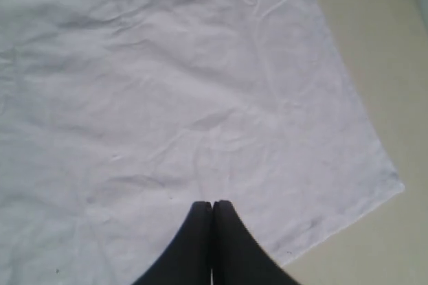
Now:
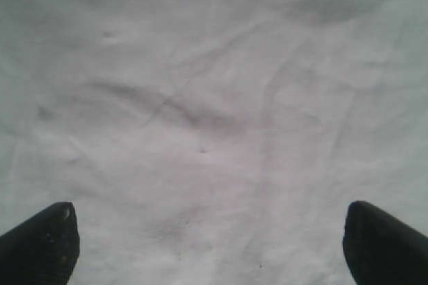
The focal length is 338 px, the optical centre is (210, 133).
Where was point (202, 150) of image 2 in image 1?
[173, 200]
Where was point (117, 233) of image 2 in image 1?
[140, 256]
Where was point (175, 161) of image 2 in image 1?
[162, 209]
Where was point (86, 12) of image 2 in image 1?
[108, 150]
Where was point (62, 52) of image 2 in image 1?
[99, 170]
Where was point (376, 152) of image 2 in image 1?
[251, 179]
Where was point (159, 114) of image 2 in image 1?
[149, 187]
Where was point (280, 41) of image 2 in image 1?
[195, 142]
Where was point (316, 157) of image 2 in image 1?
[226, 189]
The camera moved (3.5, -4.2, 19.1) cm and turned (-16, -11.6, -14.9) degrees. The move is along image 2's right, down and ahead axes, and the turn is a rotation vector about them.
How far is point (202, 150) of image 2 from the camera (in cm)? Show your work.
In image 1: (173, 200)
Lens distortion: small
Without the rotation = (173, 200) rotated by (16, 11.6, 14.9) degrees = (238, 103)
Disparity in y = 103 - 150 = -47 px
Pixels from centre = 103 - 133 = -30 px
Depth = (focal length * move down - pixels from centre * move ahead) / disparity = (338 * (-4.2) - (-30) * 19.1) / (-47) = (-1419.6 - (-573)) / (-47) = -846.6 / (-47) = 18.0 cm
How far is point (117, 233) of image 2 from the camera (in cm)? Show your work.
In image 1: (140, 256)
Lens distortion: small
Without the rotation = (140, 256) rotated by (16, 11.6, 14.9) degrees = (196, 144)
Disparity in y = 144 - 233 = -89 px
Pixels from centre = 144 - 133 = 11 px
Depth = (focal length * move down - pixels from centre * move ahead) / disparity = (338 * (-4.2) - 11 * 19.1) / (-89) = (-1419.6 - 210.1) / (-89) = -1629.7 / (-89) = 18.3 cm
